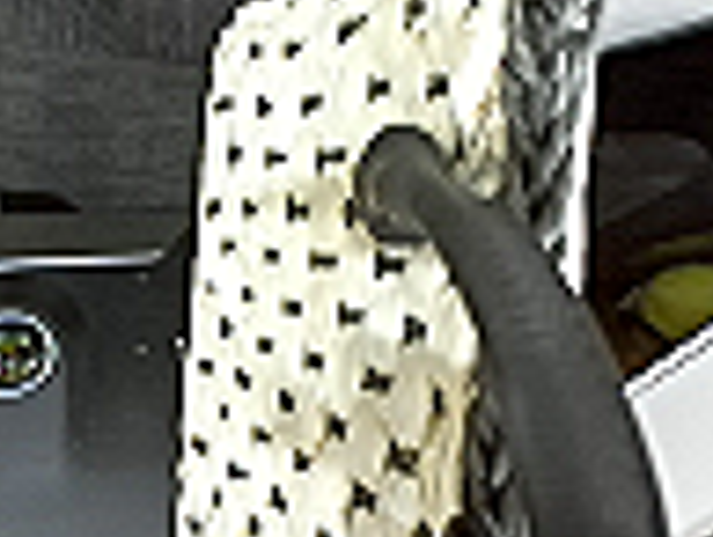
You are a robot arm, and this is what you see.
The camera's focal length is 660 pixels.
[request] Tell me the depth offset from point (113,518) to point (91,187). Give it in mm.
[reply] ~234 millimeters
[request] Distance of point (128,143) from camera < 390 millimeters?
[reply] no
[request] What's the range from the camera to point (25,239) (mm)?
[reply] ~449 millimeters
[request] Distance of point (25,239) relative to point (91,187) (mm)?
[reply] ~253 millimeters
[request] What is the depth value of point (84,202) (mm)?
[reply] ~685 millimeters
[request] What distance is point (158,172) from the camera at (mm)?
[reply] ~721 millimeters
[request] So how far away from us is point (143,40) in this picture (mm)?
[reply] ~691 millimeters
